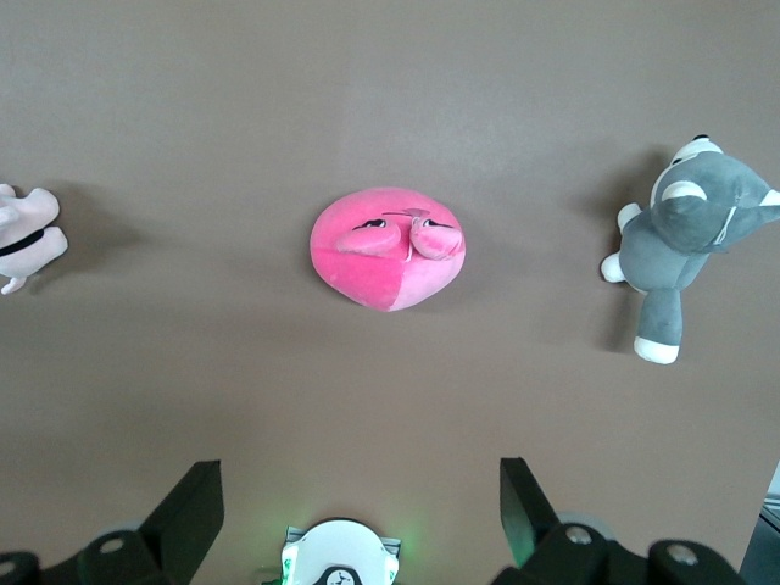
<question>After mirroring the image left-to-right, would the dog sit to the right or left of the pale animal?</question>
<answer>left</answer>
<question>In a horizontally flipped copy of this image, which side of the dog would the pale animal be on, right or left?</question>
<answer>right</answer>
